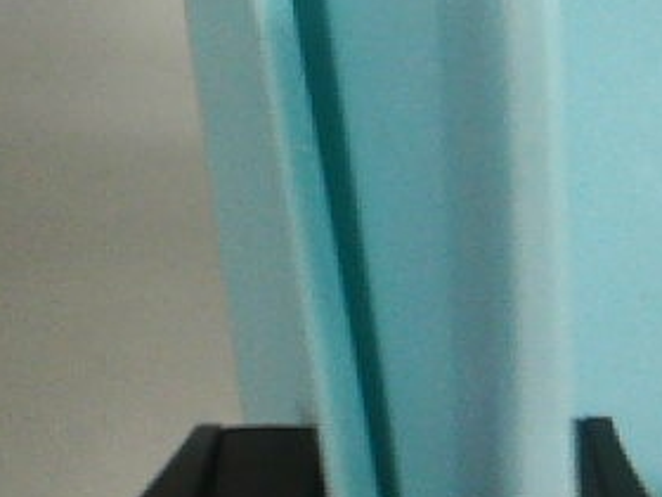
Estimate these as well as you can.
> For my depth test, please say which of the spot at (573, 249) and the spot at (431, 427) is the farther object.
spot at (573, 249)
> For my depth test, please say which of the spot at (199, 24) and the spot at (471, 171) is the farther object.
spot at (199, 24)
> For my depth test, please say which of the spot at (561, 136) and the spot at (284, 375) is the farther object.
spot at (561, 136)
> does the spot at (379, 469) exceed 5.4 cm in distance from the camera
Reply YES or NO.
YES
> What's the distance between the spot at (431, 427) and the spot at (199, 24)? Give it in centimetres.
14.8
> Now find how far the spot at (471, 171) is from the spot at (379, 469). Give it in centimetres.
2.9
